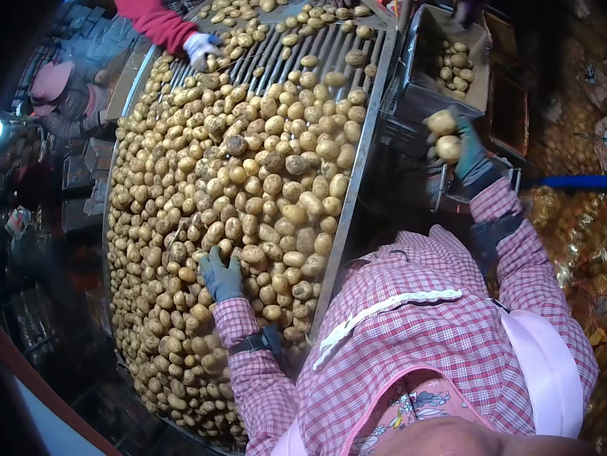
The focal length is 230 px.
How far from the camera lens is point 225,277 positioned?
0.506m

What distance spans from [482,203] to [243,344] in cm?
53.0

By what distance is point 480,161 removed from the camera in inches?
12.50

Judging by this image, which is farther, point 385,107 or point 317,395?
point 385,107

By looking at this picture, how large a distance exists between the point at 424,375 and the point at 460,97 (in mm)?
900

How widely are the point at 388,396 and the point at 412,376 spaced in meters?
0.029

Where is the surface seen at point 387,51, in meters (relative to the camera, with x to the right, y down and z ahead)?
(0.221, -0.520, 0.500)

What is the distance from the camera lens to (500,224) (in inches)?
11.52

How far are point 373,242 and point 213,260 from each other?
1.268 m

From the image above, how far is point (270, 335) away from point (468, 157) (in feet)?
1.773

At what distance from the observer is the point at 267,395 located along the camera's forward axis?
306 mm

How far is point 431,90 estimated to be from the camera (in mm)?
540

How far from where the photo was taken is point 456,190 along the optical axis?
610 millimetres

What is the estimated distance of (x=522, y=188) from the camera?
0.998 m

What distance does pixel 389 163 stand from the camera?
1382 millimetres

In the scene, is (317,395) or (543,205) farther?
(543,205)

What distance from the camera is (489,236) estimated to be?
307 mm

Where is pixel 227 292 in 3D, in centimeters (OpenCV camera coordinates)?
(-17.2, 14.2, 48.9)

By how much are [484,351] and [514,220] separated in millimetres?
296

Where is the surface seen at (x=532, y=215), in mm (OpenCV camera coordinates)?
(1100, -85, 715)
